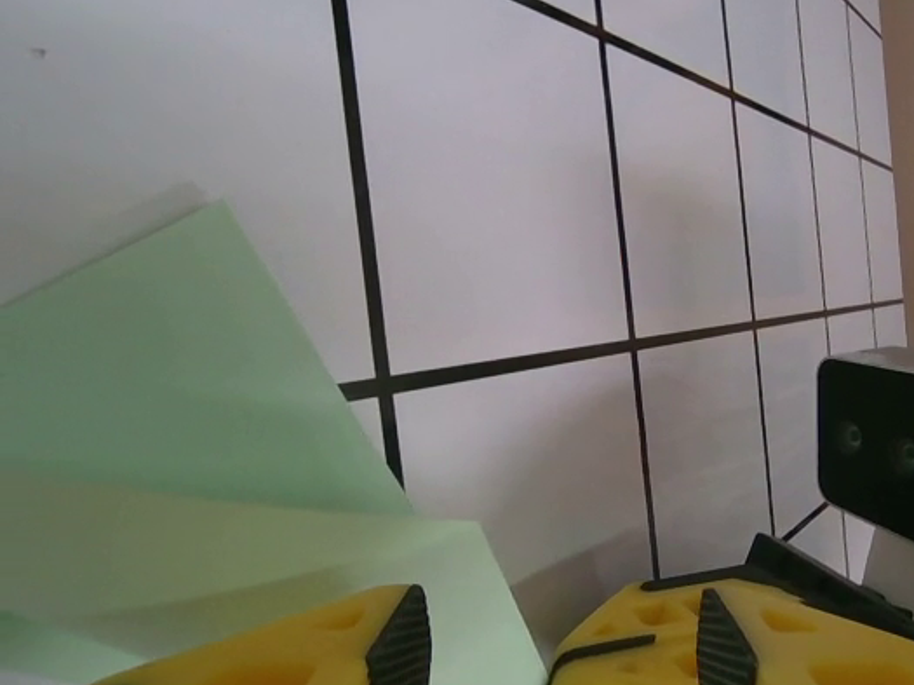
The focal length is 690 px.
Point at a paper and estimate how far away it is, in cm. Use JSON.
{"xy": [161, 370], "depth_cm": 11.3}
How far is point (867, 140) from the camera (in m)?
0.47
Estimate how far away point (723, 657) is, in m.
0.08
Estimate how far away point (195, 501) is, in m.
0.12
